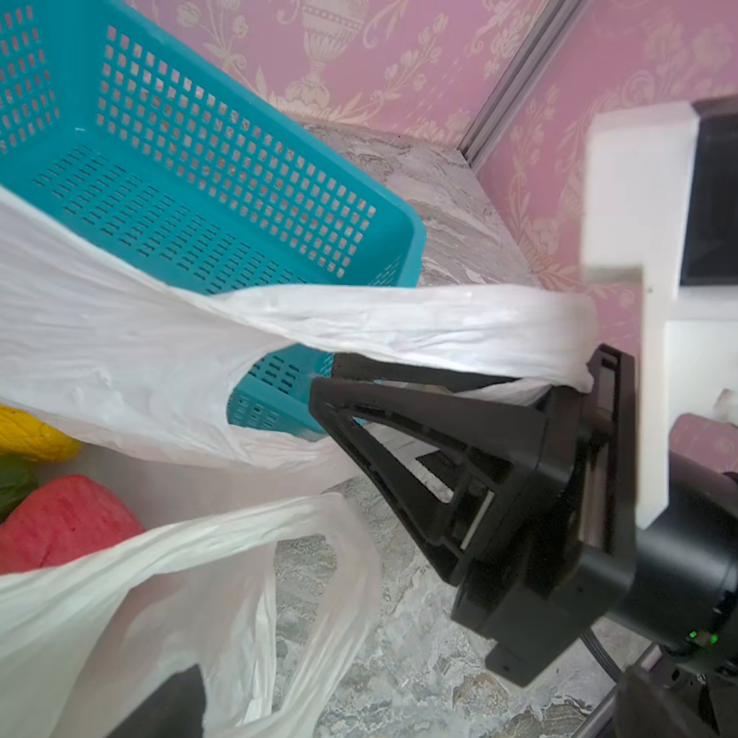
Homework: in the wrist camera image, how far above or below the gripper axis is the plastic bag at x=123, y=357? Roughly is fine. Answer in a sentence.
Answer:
In the end effector frame, the vertical misalignment between the approach axis and the plastic bag at x=123, y=357 is 38 mm up.
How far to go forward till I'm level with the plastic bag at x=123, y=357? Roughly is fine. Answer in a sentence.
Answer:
The remaining forward travel before the fingers are even with the plastic bag at x=123, y=357 is 79 mm.
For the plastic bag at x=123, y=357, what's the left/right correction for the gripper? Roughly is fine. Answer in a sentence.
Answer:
In the left-right direction, the plastic bag at x=123, y=357 is displaced from the claw by 86 mm left.
